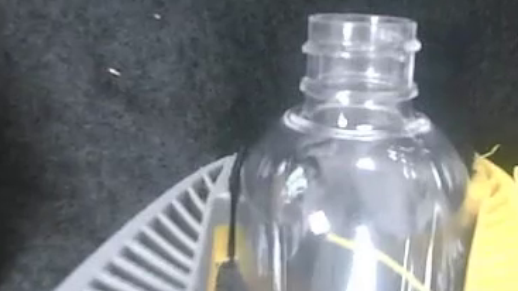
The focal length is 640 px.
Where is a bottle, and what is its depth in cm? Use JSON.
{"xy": [349, 205], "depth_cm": 10.5}
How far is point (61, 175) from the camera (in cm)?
13.6
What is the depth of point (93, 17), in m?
0.13
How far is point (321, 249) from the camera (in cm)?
10.6
